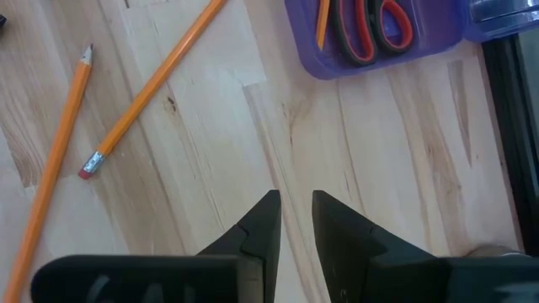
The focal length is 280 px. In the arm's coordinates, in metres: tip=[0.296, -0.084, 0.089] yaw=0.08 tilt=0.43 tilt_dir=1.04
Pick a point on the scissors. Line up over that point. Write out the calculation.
Scissors: pixel (373, 13)
Spot straight below the gripper: (250, 176)
Gap right in the image ~ 0.101 m
Gap up in the image ~ 0.133 m
Image right, in the arm's axes = (cos(yaw), sin(yaw)) = (cos(0.08), sin(0.08)) = (0.997, 0.080)
Image up, in the arm's axes = (-sin(yaw), cos(yaw)) = (-0.080, 0.997)
Move = gap right * image right + gap up * image up = 0.101 * (0.997, 0.080) + 0.133 * (-0.080, 0.997) = (0.090, 0.141) m
Goal = tip + move = (0.296, -0.084) + (0.090, 0.141) = (0.386, 0.057) m
Length of the move = sqrt(0.090**2 + 0.141**2) = 0.167 m
Lined up before the move (within 0.02 m)? 0.167 >= 0.02, so no
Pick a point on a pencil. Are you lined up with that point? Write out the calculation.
Pencil: pixel (45, 188)
Spot straight below the gripper: (250, 176)
Gap right in the image ~ -0.132 m
Gap up in the image ~ -0.004 m
Image right, in the arm's axes = (cos(yaw), sin(yaw)) = (cos(0.08), sin(0.08)) = (0.997, 0.080)
Image up, in the arm's axes = (-sin(yaw), cos(yaw)) = (-0.080, 0.997)
Move = gap right * image right + gap up * image up = -0.132 * (0.997, 0.080) + (-0.004) * (-0.080, 0.997) = (-0.131, -0.015) m
Goal = tip + move = (0.296, -0.084) + (-0.131, -0.015) = (0.165, -0.099) m
Length of the move = sqrt((-0.131)**2 + (-0.015)**2) = 0.132 m
Lined up (within 0.02 m)? 0.132 >= 0.02, so no
